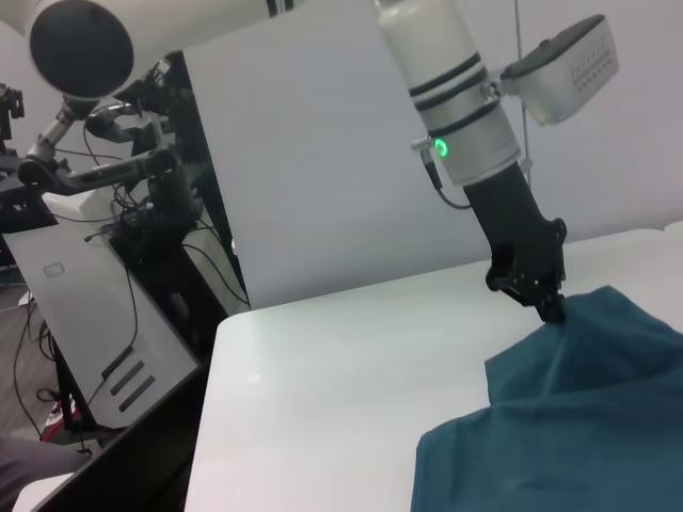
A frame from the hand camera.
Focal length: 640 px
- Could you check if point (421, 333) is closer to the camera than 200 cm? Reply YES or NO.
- YES
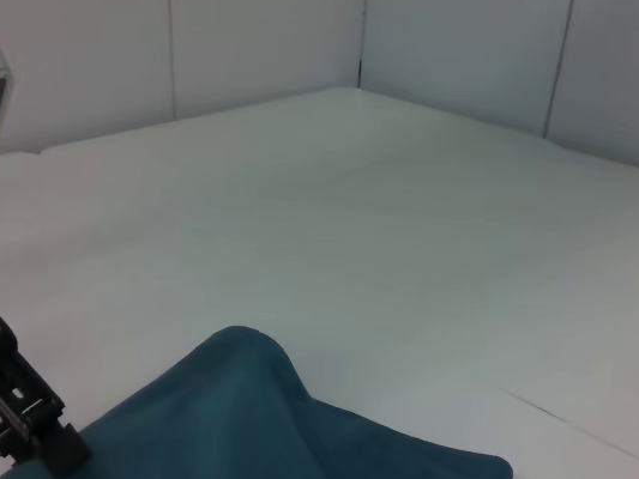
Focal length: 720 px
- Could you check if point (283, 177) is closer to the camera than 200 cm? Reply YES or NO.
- YES
